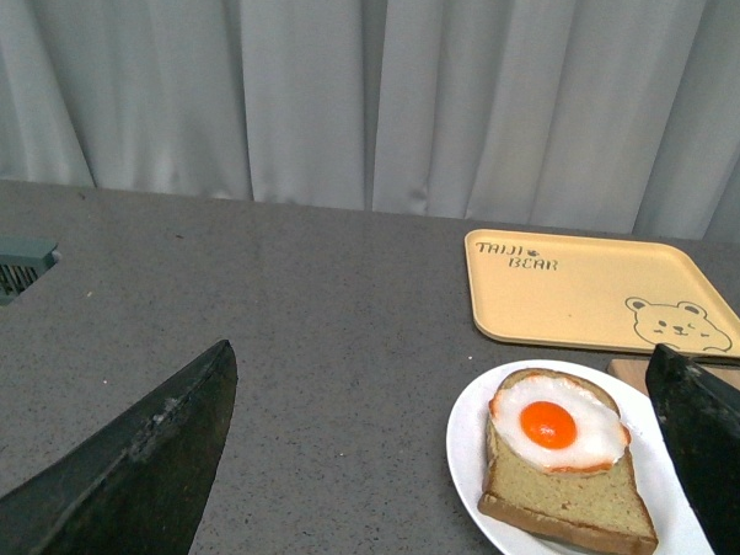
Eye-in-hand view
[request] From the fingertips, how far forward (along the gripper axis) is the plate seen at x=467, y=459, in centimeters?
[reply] 17 cm
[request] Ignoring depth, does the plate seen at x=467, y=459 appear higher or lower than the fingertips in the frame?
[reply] lower
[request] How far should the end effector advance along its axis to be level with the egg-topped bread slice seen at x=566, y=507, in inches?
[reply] 5 in
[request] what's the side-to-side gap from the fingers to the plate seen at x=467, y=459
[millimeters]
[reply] 46 mm to the right
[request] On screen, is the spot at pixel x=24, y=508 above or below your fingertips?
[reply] below
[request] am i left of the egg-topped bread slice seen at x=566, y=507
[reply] yes
